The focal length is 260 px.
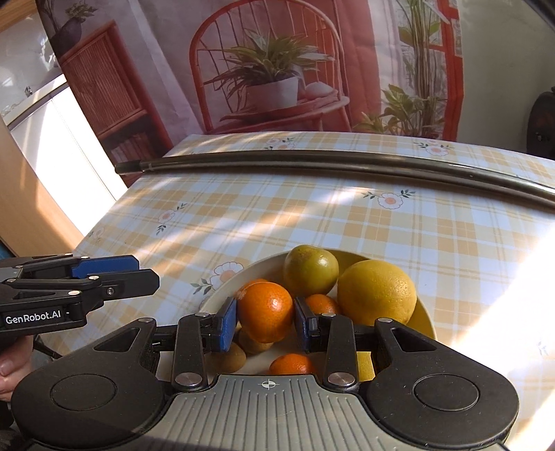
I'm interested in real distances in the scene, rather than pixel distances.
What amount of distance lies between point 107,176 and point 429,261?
4.493 feet

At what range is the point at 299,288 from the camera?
20.1cm

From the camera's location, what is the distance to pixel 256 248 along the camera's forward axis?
0.291 meters

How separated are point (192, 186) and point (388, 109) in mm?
668

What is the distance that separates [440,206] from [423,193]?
0.098 feet

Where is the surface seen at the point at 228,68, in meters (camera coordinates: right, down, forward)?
(-0.094, -0.445, 0.550)

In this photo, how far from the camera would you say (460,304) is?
0.582 ft

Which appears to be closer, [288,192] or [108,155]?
[288,192]

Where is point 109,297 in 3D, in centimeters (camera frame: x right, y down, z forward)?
(-10.2, 3.6, 14.5)

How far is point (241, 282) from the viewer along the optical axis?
236mm

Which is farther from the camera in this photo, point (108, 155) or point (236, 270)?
point (108, 155)

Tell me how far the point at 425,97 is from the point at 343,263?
80.5 cm

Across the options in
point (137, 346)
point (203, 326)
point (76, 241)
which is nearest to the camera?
point (137, 346)

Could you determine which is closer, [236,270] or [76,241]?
[236,270]

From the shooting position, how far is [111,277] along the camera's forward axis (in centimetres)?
14.9

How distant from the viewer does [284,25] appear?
1.577ft

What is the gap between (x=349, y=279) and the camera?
7.17 inches

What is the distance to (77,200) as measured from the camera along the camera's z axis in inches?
39.56

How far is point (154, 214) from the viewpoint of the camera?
15.82 inches

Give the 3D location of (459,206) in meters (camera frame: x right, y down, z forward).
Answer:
(0.235, -0.044, 0.247)

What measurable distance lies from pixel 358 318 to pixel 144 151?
0.721m

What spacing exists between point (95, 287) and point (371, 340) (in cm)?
15.3

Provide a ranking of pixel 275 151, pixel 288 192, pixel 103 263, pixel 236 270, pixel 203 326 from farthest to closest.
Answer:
pixel 275 151, pixel 288 192, pixel 236 270, pixel 103 263, pixel 203 326
